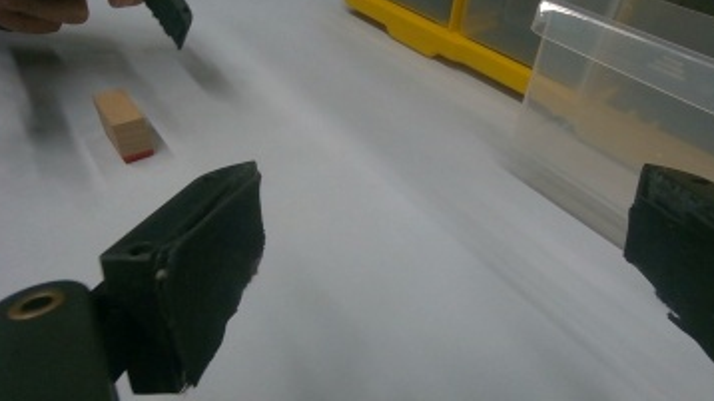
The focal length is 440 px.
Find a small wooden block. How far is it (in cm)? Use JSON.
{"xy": [122, 120], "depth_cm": 21.2}
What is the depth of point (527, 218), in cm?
22.5
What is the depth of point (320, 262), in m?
0.190
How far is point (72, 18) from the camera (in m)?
0.265
